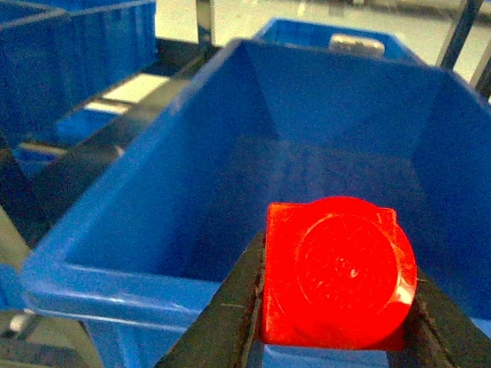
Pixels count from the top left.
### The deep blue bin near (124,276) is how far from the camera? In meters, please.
approx. 0.162 m

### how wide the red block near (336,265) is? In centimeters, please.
approx. 3.0 cm

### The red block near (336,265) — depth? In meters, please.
approx. 0.070 m

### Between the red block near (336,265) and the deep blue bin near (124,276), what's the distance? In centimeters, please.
approx. 13.0 cm

